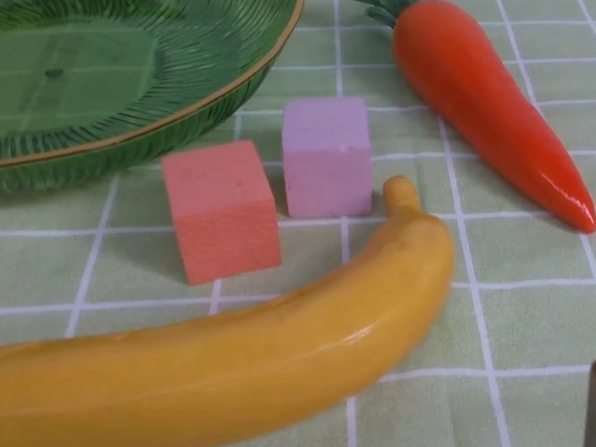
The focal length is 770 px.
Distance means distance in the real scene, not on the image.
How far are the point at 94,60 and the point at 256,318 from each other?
227mm

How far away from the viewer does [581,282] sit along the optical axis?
0.279m

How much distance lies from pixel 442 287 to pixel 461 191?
75mm

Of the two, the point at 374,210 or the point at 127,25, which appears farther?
the point at 127,25

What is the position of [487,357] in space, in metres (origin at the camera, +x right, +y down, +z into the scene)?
(0.065, 0.046, 0.258)

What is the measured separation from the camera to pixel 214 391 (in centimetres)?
22.9

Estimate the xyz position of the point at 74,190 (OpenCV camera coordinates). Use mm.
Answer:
(-93, -14, 341)

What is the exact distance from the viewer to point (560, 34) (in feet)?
1.352

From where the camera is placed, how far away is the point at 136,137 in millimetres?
305

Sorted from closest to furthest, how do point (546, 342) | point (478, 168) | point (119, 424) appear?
point (119, 424) → point (546, 342) → point (478, 168)

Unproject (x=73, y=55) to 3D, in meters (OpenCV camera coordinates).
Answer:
(-0.115, -0.087, 0.421)

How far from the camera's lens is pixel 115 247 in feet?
1.029

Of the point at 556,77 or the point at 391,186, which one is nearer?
the point at 391,186

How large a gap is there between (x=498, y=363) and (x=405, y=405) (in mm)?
36

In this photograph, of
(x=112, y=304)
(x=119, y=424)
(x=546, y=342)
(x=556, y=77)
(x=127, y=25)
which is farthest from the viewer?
(x=127, y=25)

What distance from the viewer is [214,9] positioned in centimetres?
43.5

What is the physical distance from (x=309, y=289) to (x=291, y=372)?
0.107 feet

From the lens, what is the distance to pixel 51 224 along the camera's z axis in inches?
12.86

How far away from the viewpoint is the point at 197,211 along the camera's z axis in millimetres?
274

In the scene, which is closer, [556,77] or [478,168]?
[478,168]

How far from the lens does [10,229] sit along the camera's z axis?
32.6 cm

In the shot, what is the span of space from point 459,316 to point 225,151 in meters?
0.107
